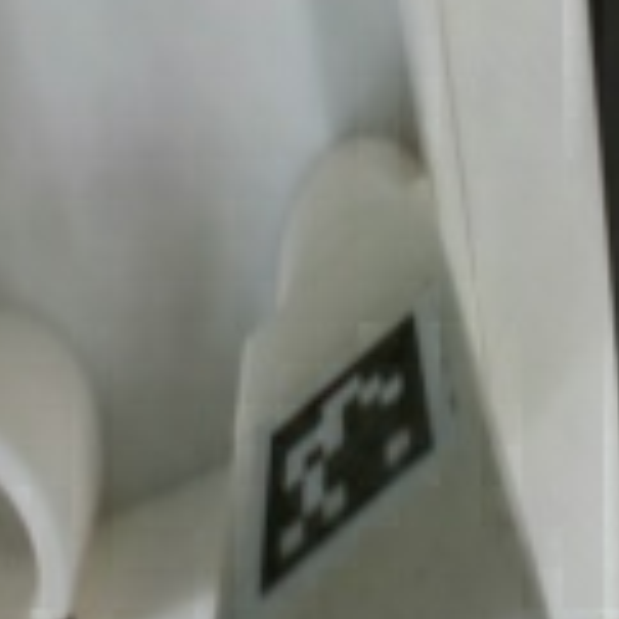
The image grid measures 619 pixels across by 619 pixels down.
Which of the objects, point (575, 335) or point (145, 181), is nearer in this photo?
point (575, 335)

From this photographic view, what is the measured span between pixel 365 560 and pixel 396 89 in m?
0.078

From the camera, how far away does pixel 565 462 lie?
0.132 meters

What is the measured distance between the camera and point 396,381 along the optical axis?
0.313 ft

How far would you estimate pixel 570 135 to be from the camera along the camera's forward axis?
4.74 inches

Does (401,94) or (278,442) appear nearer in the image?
(278,442)

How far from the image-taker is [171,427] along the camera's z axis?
0.535ft

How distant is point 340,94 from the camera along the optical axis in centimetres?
14.9

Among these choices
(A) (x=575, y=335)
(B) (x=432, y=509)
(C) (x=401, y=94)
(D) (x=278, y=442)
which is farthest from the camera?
(C) (x=401, y=94)

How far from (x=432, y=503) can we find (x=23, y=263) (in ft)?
0.335

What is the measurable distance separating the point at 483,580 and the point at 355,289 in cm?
5.0

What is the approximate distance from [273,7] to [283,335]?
0.041 m

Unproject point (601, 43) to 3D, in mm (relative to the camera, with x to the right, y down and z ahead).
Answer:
(55, -28, 148)

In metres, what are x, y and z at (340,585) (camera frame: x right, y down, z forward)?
(0.003, 0.015, 0.080)

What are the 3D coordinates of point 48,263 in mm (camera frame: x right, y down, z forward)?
(-49, -5, 156)

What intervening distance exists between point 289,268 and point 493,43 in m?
0.042

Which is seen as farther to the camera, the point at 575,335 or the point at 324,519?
the point at 575,335

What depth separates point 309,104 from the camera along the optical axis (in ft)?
0.489

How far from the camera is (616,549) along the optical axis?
0.136 meters

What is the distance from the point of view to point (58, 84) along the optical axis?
5.84 inches

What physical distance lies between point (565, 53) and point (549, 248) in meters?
0.017

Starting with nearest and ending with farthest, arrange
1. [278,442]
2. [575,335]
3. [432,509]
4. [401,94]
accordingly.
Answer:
[432,509], [278,442], [575,335], [401,94]

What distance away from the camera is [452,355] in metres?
0.092
